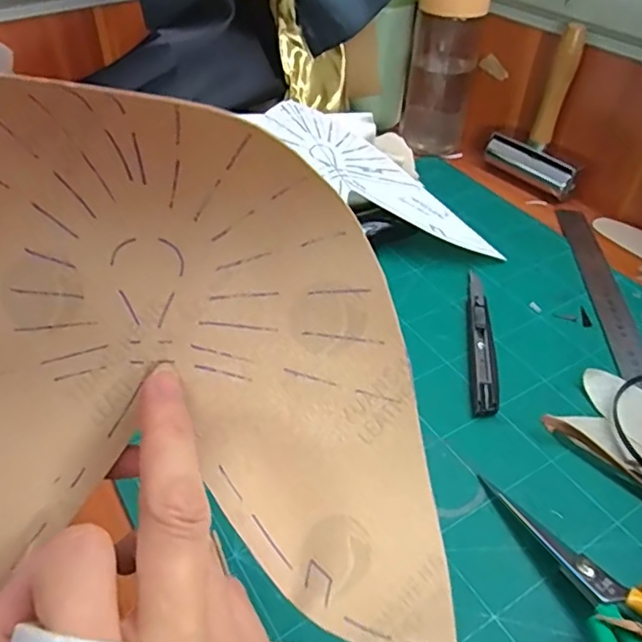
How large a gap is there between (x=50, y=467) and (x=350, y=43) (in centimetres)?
56.6

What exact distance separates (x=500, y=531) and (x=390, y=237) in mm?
286

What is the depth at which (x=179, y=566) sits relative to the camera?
0.162 meters

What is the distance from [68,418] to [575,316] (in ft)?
1.335

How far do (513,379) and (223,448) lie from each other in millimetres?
279

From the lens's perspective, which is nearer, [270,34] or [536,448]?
[536,448]

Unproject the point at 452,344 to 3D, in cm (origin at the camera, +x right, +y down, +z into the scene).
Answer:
(10.2, 1.8, 45.0)

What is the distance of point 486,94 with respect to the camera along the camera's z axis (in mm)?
651

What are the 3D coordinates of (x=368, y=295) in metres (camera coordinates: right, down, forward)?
(0.016, -0.009, 0.198)

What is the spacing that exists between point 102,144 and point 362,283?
9.3 cm

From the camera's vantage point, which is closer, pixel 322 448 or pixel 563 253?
pixel 322 448

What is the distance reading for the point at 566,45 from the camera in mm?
547

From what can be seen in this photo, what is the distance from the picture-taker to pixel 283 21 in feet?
2.051

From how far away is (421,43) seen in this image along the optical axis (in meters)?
0.640

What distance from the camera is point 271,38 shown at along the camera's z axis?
0.635 meters

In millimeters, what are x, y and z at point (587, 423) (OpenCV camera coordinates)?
(182, 70, 399)

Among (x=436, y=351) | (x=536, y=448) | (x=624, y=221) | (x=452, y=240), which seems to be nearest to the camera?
(x=536, y=448)

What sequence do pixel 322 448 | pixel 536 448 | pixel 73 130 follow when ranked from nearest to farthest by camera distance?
1. pixel 73 130
2. pixel 322 448
3. pixel 536 448

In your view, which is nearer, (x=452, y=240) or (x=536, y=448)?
(x=536, y=448)

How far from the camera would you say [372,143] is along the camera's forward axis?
0.598m

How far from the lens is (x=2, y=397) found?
0.664 feet

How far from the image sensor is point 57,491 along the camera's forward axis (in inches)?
7.98

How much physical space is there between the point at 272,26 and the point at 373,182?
23.7 centimetres
